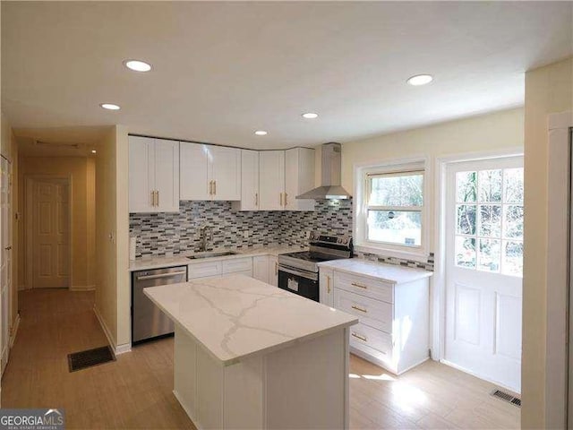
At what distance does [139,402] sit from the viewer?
2500mm

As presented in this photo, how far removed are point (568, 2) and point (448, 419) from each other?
2521mm

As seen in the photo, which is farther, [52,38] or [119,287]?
[119,287]

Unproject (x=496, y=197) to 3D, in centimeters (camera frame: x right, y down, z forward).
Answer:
(183, -15, 284)

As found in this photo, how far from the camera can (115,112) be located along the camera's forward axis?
276 centimetres

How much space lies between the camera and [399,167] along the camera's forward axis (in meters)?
3.58

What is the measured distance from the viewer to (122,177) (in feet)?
10.7

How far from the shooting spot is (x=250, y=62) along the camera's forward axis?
1.76 m

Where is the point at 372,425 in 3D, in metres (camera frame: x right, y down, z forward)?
(0.60, 1.46, 2.26)

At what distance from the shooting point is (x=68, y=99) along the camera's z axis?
241 cm

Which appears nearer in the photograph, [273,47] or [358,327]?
[273,47]

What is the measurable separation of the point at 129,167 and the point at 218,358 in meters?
2.81

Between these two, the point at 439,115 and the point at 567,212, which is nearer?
the point at 567,212

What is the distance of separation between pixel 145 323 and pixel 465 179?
356cm

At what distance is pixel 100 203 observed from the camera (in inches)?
161

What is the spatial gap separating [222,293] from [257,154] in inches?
105

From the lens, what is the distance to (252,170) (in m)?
4.54

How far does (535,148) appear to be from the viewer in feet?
5.98

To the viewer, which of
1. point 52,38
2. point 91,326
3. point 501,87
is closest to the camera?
point 52,38

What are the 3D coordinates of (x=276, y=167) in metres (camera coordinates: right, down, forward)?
(-0.14, -0.67, 4.57)

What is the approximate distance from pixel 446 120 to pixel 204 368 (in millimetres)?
2858

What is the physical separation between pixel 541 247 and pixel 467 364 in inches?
68.3

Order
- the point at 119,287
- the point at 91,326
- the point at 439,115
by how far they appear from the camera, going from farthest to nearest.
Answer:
the point at 91,326, the point at 119,287, the point at 439,115
